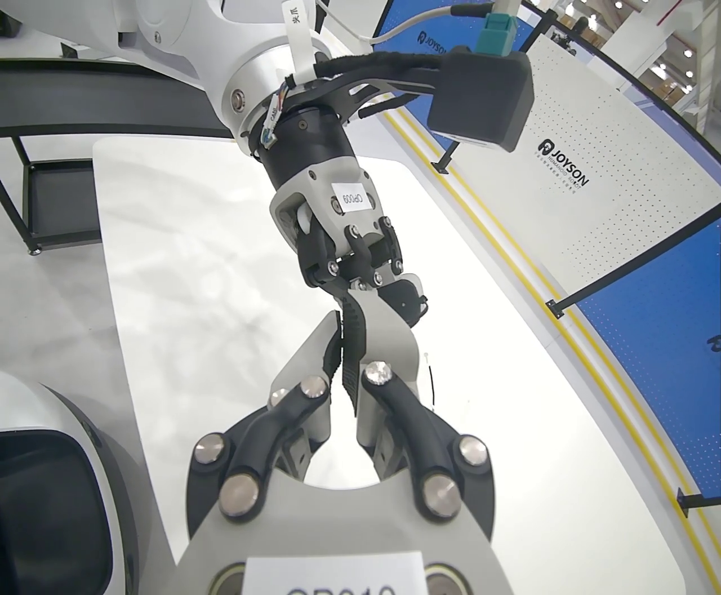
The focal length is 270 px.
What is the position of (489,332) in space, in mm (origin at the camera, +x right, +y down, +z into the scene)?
(226, 65, 454)

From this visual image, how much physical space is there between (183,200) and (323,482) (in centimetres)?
34.3

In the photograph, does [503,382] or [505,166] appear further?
[505,166]

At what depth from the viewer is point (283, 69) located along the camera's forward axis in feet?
0.472

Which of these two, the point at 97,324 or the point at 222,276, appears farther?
the point at 97,324

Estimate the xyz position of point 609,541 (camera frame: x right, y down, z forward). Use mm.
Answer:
(351, 337, 333)

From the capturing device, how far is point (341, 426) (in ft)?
0.899

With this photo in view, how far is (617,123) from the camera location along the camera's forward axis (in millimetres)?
1222

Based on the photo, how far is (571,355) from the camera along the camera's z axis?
170.0 cm

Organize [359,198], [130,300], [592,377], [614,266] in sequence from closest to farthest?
[359,198]
[130,300]
[614,266]
[592,377]

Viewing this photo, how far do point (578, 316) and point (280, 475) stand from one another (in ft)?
7.153

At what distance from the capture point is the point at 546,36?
4.214 feet

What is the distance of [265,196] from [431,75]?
32.2 centimetres

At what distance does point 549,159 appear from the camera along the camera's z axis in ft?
4.819

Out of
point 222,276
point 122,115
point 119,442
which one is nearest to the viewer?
point 222,276

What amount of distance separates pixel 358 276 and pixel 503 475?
32.8cm

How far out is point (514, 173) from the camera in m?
1.610

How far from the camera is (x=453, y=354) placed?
391mm

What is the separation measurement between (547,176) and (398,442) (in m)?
1.941

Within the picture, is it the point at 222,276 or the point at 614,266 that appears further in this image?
the point at 614,266

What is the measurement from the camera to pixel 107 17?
141mm

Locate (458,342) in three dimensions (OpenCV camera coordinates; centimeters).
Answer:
(15.6, 7.4, 40.8)

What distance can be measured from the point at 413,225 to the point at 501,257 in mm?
1507
